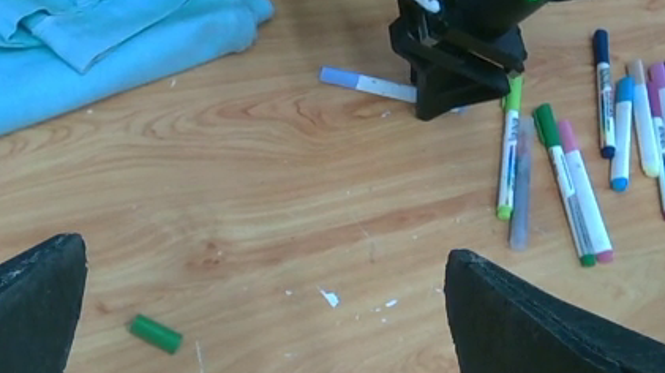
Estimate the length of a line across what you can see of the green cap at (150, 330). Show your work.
Real span ≈ 3.1 cm
Edge pixels: (133, 322), (179, 345)
Span in the image = √((179 − 133)² + (345 − 322)²) = 51 px
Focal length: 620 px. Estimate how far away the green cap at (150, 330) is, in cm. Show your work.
Depth = focal length × real span ÷ span in the image = 620 × 3.1 ÷ 51 = 37.7 cm
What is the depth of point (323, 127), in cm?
46.6
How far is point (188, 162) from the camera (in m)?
0.427
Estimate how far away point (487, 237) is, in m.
0.452
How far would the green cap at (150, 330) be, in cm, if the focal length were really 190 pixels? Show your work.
Depth = focal length × real span ÷ span in the image = 190 × 3.1 ÷ 51 = 11.5 cm
